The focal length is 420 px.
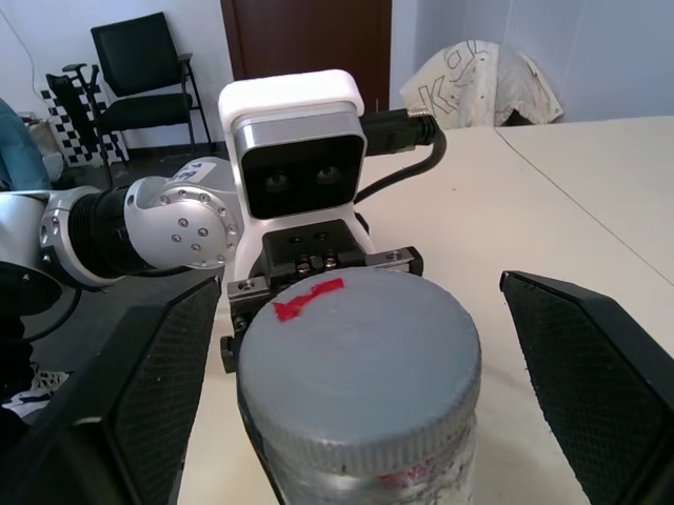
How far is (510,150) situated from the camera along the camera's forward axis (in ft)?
1.985

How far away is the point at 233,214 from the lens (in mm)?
231

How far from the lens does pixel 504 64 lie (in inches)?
48.89

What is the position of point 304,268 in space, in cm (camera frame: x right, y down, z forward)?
(-1.0, 0.7, 14.7)

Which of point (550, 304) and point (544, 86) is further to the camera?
point (544, 86)

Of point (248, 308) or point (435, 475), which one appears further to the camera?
point (248, 308)

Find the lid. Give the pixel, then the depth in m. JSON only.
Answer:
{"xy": [359, 364], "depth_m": 0.077}

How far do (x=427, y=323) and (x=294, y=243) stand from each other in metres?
0.084

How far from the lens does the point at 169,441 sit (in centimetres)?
7.1

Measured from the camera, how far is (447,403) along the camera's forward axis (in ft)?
0.229

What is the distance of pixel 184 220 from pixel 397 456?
0.194 meters

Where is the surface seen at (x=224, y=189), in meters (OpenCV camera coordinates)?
(-0.060, -0.033, 0.232)

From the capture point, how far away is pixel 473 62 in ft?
4.354

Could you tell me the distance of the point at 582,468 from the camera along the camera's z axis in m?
0.072

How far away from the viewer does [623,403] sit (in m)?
0.062

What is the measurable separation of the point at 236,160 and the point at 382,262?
0.064m

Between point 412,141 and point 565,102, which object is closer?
point 412,141

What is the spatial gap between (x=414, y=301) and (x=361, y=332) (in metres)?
0.014
